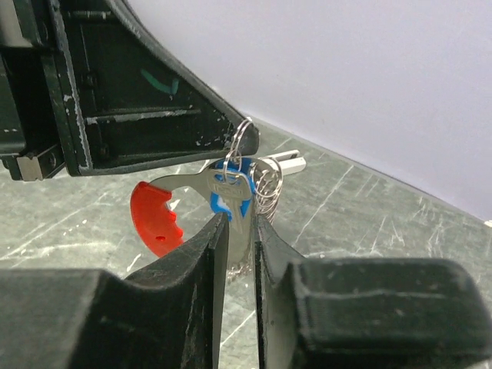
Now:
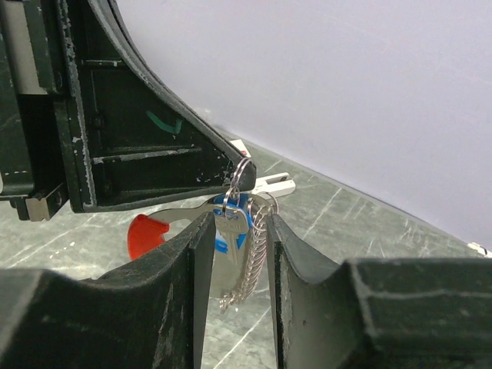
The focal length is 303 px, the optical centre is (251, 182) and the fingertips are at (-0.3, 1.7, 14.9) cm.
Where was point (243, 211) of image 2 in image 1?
[245, 176]
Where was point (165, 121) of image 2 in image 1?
[161, 80]
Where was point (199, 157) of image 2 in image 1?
[198, 119]
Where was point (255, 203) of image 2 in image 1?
[258, 168]
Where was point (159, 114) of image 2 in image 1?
[154, 72]
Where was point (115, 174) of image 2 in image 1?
[111, 137]
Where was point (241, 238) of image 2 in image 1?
[245, 205]
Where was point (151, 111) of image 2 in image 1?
[145, 69]
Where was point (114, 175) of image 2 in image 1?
[110, 138]
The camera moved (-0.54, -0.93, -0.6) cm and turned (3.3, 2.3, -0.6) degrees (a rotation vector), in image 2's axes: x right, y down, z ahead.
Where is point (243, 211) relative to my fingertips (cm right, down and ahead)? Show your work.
Same point in image 1: (245, 176)
Lens distortion: small
Without the rotation = (245, 176) rotated by (-3.3, -2.3, 0.6) degrees = (233, 193)
Disparity in y = 193 − 211 = -18 px
Pixels from centre = 193 − 182 = 11 px
Depth = (focal length × move down − pixels from centre × move ahead) / disparity = (303 × (-0.93) − 11 × (-0.6)) / (-18) = (-281.79 − (-6.6)) / (-18) = -275.19 / (-18) = 15.3 cm
Right of the camera = (x − centre x) × depth / focal length = (243 − 251) × 15.3 / 303 = -0.4 cm
Down from the camera = (y − centre y) × depth / focal length = (211 − 182) × 15.3 / 303 = 1.5 cm
From the fingertips = (right, down, depth) − fingertips = (-0.4, 1.5, 15.3) − (-0.3, 1.7, 14.9) = (-0.1, -0.2, 0.4) cm
Would closing now pinch that exact spot? yes
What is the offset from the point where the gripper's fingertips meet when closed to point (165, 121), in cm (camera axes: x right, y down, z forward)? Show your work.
Same point in image 1: (161, 80)
Lens distortion: small
Without the rotation = (161, 80) rotated by (-3.3, -2.3, 0.6) degrees = (150, 97)
Disparity in y = 97 − 121 = -24 px
Pixels from centre = 97 − 182 = -85 px
Depth = (focal length × move down − pixels from centre × move ahead) / disparity = (303 × (-0.93) − (-85) × (-0.6)) / (-24) = (-281.79 − 51) / (-24) = -332.79 / (-24) = 13.9 cm
Right of the camera = (x − centre x) × depth / focal length = (165 − 251) × 13.9 / 303 = -3.9 cm
Down from the camera = (y − centre y) × depth / focal length = (121 − 182) × 13.9 / 303 = -2.8 cm
From the fingertips = (right, down, depth) − fingertips = (-3.9, -2.8, 13.9) − (-0.3, 1.7, 14.9) = (-3.6, -4.5, -1.0) cm
Would closing now pinch that exact spot? no
